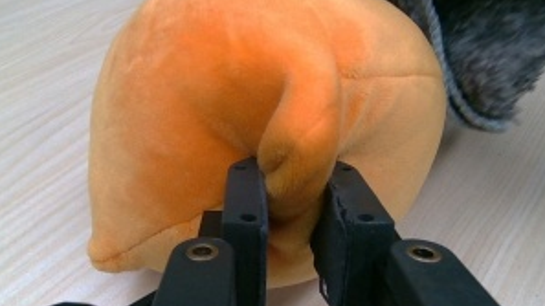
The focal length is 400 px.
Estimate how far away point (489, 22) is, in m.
0.147
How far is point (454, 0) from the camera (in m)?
0.150
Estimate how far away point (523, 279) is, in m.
0.169
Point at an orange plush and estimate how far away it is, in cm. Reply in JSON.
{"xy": [270, 66], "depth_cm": 8.9}
